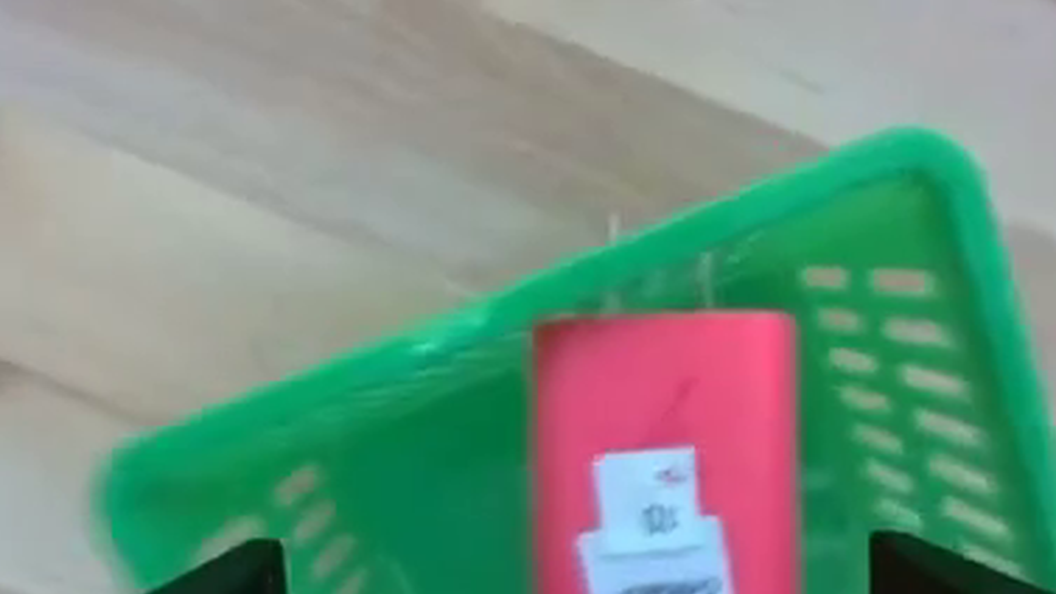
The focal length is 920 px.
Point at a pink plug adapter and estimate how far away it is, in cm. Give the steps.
Position in the image: (668, 491)
Edges: (535, 541), (798, 535)
Span in the image = sqrt((798 - 535)^2 + (541 - 535)^2) = 263 px
Real span: about 3.2 cm
Distance = focal length * real span / span in the image = 920 * 3.2 / 263 = 11.2 cm
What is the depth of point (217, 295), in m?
0.167
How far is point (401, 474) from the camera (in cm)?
17.2
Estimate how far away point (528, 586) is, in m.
0.176
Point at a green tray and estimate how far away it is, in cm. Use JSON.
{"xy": [362, 463], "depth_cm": 17.1}
